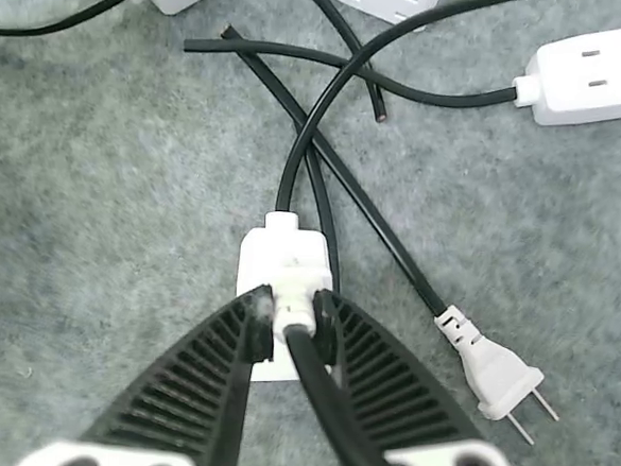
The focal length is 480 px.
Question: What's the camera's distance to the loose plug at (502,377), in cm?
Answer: 16.7 cm

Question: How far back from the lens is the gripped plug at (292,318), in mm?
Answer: 119 mm

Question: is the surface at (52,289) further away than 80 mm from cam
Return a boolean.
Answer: True

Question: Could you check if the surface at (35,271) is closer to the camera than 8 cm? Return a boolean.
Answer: False

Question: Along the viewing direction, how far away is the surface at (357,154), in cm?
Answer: 18.8 cm

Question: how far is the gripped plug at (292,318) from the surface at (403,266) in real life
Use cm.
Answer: 7.4 cm

